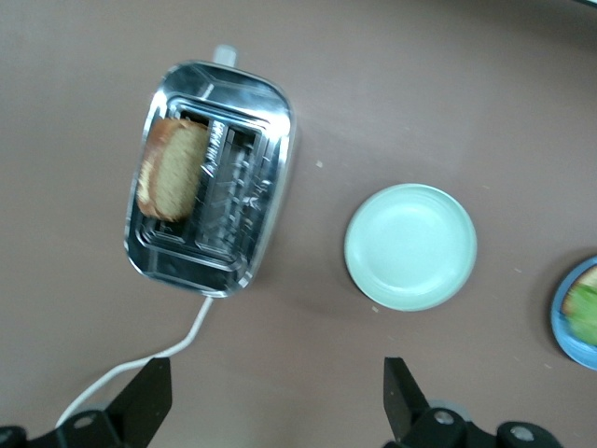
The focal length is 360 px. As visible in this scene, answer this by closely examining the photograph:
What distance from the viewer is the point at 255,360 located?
0.618 m

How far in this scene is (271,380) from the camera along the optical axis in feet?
2.043

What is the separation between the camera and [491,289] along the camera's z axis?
0.593 metres

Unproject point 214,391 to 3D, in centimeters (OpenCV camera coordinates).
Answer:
(-15.3, 28.6, 62.8)

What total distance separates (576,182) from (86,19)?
79.5 cm

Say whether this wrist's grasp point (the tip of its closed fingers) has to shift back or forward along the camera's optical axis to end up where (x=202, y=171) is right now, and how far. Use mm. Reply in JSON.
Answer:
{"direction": "forward", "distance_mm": 231}

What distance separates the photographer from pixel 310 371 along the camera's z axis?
0.619 m

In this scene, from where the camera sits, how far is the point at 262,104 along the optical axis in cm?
37.9

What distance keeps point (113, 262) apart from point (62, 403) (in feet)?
0.921

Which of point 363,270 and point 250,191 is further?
point 363,270

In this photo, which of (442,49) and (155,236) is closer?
(155,236)

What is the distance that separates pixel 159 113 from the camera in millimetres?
382

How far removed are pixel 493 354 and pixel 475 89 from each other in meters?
0.435

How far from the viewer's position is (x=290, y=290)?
598 millimetres

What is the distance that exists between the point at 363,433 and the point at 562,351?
1.208ft

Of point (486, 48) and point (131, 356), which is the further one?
point (131, 356)

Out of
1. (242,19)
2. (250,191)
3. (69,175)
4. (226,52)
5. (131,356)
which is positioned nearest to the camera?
(250,191)

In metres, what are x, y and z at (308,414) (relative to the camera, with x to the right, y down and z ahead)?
(0.012, 0.329, 0.631)

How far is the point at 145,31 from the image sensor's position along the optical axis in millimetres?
540

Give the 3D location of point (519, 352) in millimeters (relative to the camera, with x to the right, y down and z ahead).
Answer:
(369, 211, 607)

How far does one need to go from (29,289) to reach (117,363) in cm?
19.2

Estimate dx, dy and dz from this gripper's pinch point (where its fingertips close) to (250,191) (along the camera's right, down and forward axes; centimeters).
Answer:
(-4.5, -10.1, 23.0)

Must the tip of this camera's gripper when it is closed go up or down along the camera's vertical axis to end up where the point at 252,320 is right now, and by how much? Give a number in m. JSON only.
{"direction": "down", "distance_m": 0.094}

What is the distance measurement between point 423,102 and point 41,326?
2.397 ft

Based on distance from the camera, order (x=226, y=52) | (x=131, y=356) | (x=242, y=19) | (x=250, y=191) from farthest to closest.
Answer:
1. (x=131, y=356)
2. (x=242, y=19)
3. (x=226, y=52)
4. (x=250, y=191)

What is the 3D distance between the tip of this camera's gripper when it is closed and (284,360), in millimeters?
482

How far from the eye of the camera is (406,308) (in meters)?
0.580
